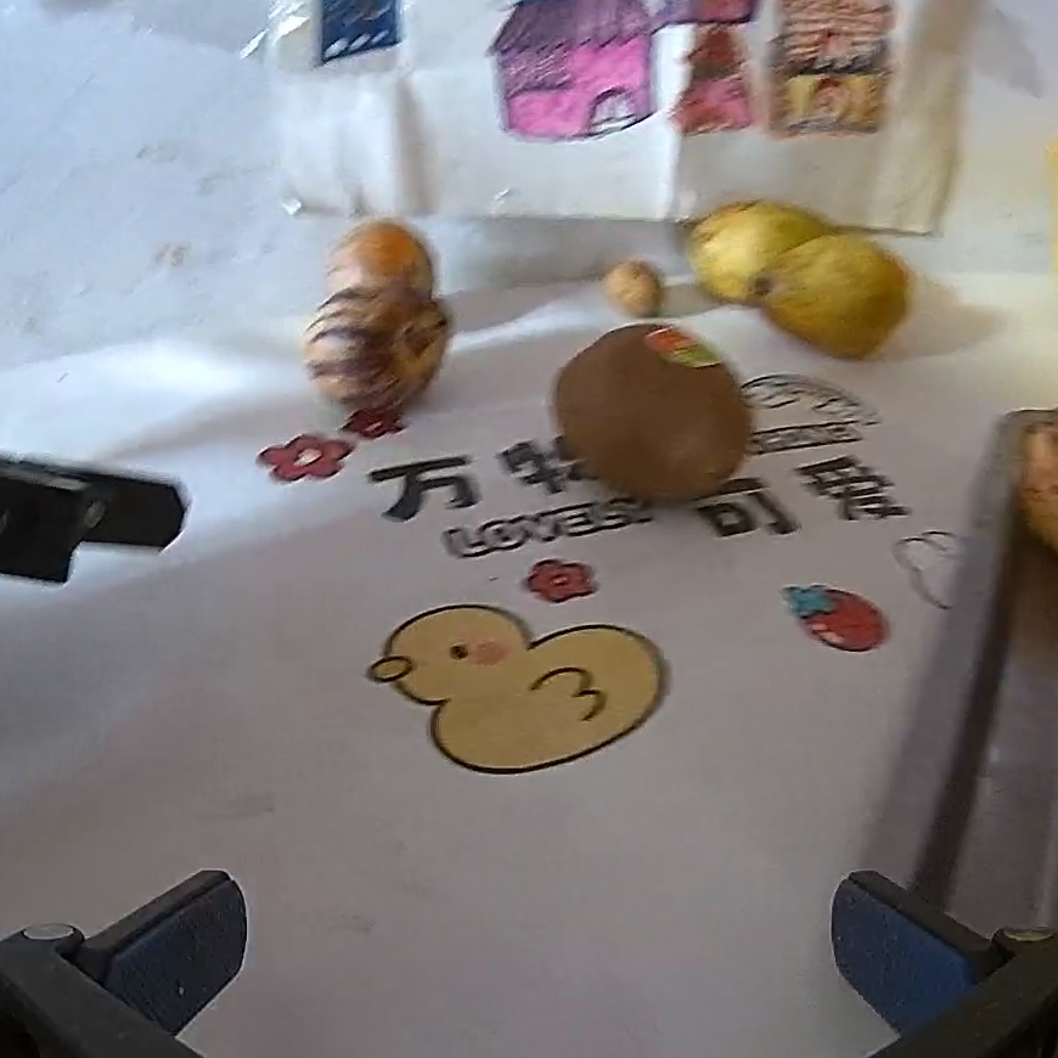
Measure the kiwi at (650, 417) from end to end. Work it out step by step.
Real span ~ 5.2 cm
Endpoints: (594, 474), (714, 353)
Span in pixels = sqrt((714 - 594)**2 + (474 - 353)**2) = 170 px
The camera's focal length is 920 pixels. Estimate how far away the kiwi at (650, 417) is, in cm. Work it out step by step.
Depth = focal length * real span / span in pixels = 920 * 5.2 / 170 = 28.1 cm
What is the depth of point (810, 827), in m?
0.197
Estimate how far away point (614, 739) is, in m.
0.214
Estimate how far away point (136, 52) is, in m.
0.288
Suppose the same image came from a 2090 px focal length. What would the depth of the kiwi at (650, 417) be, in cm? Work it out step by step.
Depth = focal length * real span / span in pixels = 2090 * 5.2 / 170 = 63.9 cm
